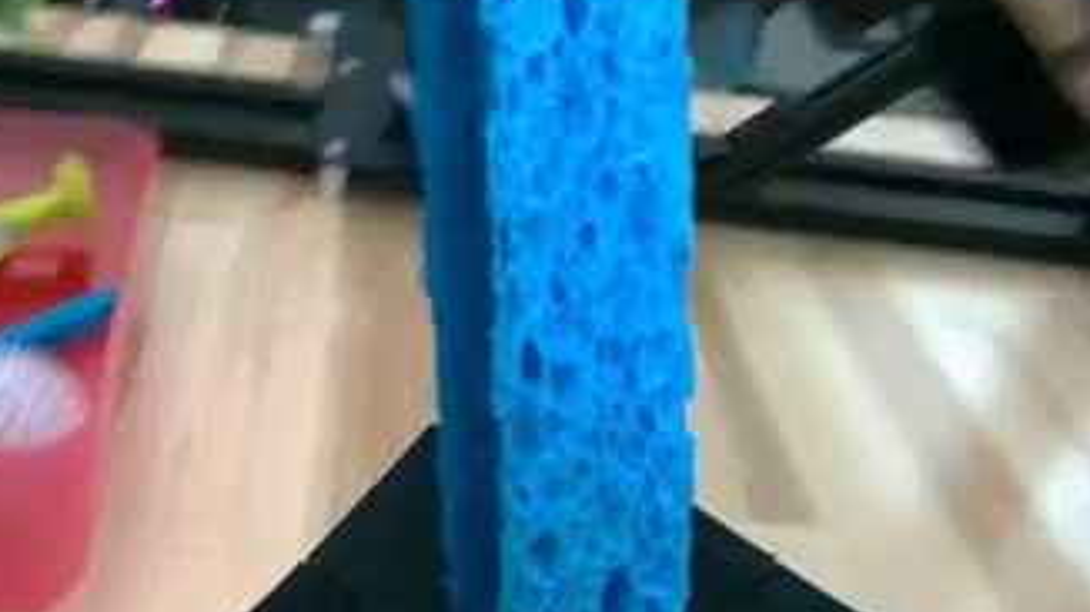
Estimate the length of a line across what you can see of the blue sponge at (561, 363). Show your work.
Actual span ≈ 1.6 cm
Endpoints: (439, 369), (693, 358)
Apparent span = sqrt((693 - 439)^2 + (369 - 358)^2) = 254 px
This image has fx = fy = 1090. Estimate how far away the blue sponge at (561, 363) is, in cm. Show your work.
Distance = focal length * actual span / apparent span = 1090 * 1.6 / 254 = 6.9 cm
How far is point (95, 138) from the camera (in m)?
0.396
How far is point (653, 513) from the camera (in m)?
0.065
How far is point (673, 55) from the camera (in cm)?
6.6
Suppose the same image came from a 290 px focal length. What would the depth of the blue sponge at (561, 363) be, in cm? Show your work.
Distance = focal length * actual span / apparent span = 290 * 1.6 / 254 = 1.8 cm
